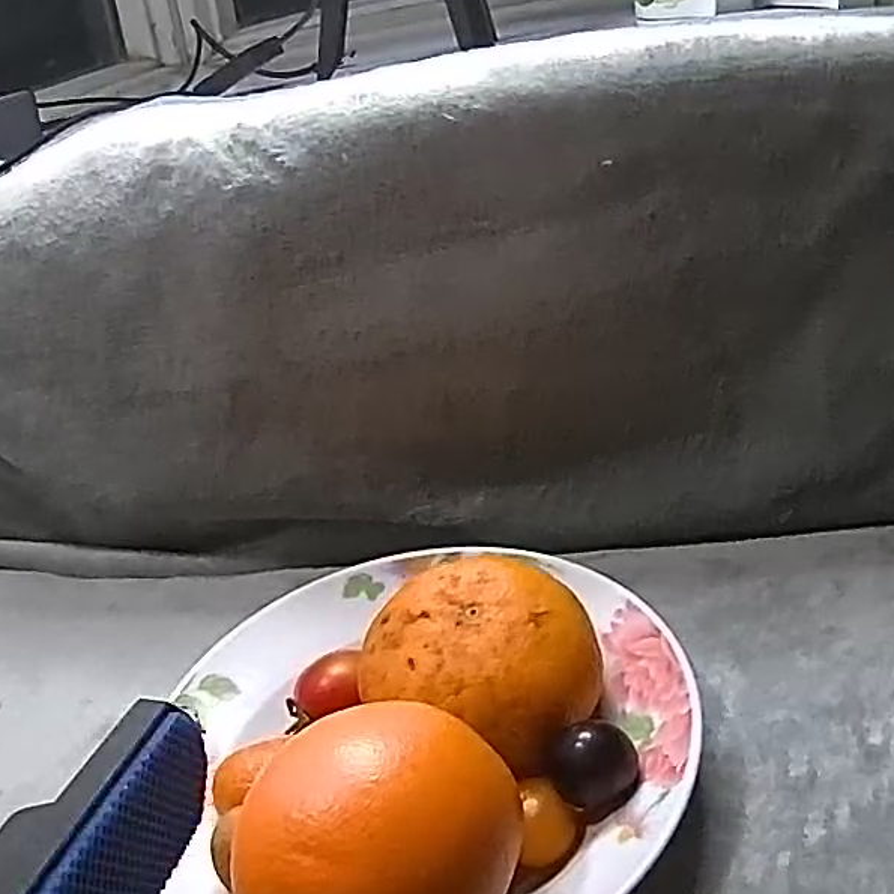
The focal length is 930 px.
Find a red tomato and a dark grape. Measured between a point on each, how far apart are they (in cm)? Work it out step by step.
Red tomato: at (325, 682), depth ~ 29.2 cm
Dark grape: at (594, 764), depth ~ 24.7 cm
Gap across the image ~ 8.9 cm
Depth gap = 29.2 - 24.7 = 4.5 cm
Total distance = sqrt(gap across the image**2 + depth gap**2) = sqrt(8.9**2 + 4.5**2) = 10.0 cm
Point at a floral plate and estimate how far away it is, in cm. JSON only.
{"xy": [663, 690], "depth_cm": 27.1}
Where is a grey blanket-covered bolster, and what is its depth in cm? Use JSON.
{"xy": [513, 254], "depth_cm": 31.6}
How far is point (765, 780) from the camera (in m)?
0.265
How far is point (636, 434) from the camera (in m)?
0.351
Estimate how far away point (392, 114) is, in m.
0.301
